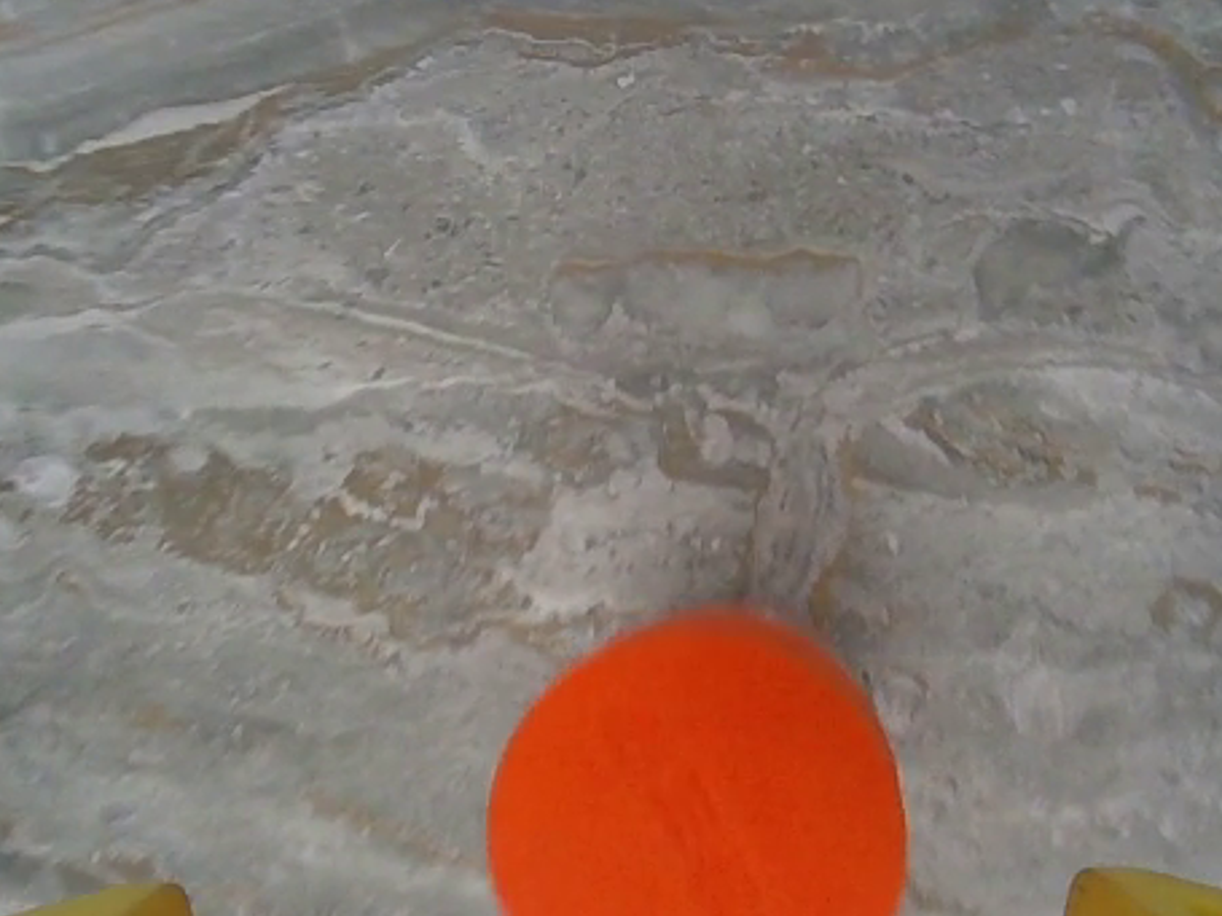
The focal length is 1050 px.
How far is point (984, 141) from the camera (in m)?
0.23
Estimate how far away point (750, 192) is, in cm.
23.7
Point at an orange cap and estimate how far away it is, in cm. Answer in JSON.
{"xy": [702, 823], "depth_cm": 12.1}
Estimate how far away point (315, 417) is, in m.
0.25
